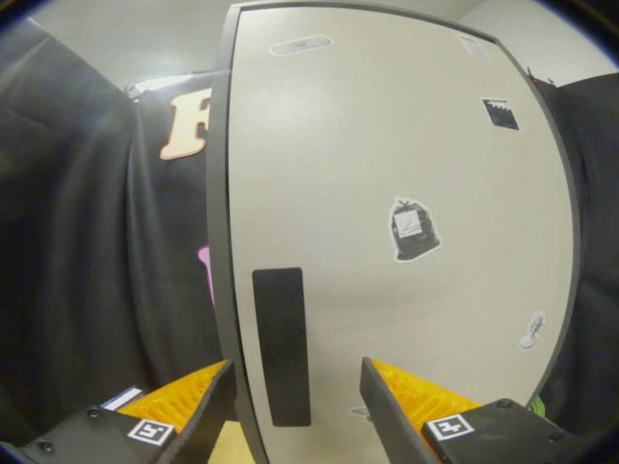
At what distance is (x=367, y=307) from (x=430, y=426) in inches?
4.63

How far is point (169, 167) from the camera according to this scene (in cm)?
77.3

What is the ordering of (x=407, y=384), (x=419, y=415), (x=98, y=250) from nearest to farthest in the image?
(x=419, y=415) < (x=407, y=384) < (x=98, y=250)

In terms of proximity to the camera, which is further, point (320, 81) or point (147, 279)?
point (147, 279)

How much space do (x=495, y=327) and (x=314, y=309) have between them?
0.156m

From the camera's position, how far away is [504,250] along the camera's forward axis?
0.177 metres

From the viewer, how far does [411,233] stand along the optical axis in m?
0.178

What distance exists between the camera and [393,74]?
0.188 m

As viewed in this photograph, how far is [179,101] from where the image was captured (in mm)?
825

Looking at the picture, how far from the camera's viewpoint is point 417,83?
18.7cm

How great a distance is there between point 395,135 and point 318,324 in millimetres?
166

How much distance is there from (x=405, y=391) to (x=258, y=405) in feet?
0.435

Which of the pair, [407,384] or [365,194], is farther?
[365,194]

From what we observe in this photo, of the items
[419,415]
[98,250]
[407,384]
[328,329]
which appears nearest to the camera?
[419,415]

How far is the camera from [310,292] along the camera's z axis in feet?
0.574

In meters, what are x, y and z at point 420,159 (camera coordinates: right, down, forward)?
(0.082, -0.063, 0.182)

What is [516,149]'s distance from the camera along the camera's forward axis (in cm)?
18.3

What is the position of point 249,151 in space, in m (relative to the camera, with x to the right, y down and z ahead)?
(-0.042, -0.066, 0.181)

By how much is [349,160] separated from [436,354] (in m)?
0.178

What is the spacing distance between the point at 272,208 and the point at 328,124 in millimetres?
82

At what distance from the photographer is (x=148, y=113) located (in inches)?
31.98

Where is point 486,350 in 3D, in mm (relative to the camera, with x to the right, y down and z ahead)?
(152, 110, 170)

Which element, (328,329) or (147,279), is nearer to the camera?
(328,329)
